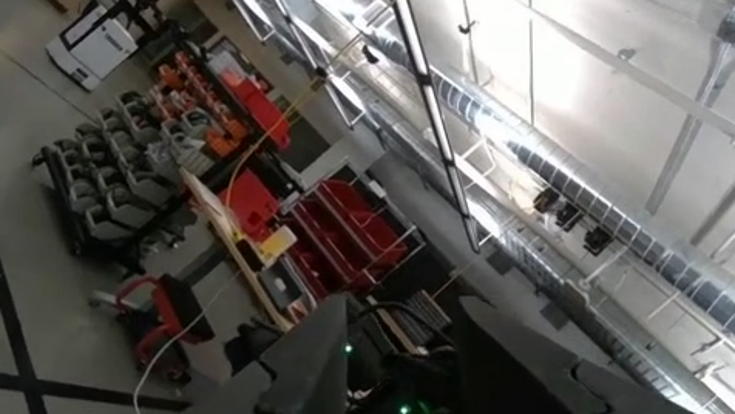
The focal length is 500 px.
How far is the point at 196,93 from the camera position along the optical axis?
9.542 ft

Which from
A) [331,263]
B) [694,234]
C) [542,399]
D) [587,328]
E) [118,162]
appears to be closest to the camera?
[542,399]

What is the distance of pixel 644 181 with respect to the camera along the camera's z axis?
339.5 cm

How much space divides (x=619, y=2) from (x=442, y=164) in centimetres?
229.8

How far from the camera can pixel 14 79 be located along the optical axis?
3722 mm

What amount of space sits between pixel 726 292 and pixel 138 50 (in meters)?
5.53

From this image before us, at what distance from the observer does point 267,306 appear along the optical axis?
2.11 m

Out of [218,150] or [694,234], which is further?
[694,234]

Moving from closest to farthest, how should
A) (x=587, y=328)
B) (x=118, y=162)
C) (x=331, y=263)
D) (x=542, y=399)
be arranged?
1. (x=542, y=399)
2. (x=118, y=162)
3. (x=587, y=328)
4. (x=331, y=263)

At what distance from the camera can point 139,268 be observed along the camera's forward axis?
9.800ft

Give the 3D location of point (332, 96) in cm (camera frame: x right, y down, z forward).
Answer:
(-36.8, -114.8, 530.7)

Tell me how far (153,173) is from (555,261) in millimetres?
3232

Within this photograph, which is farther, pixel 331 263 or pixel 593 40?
pixel 331 263

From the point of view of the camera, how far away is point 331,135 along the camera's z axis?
520.7 centimetres

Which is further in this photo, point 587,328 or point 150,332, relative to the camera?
point 587,328

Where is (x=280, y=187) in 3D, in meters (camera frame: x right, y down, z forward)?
(-0.565, -0.121, 3.234)

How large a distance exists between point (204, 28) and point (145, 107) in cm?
241.3

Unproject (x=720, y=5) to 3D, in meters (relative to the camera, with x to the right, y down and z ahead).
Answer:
(1.470, -0.837, 2.148)

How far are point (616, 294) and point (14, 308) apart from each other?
4.01 m

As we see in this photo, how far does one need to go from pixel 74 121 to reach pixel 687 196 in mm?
4648

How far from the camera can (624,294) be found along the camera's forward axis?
3.92 metres

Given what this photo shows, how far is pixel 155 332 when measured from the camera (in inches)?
94.99

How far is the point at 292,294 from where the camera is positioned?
2.14m
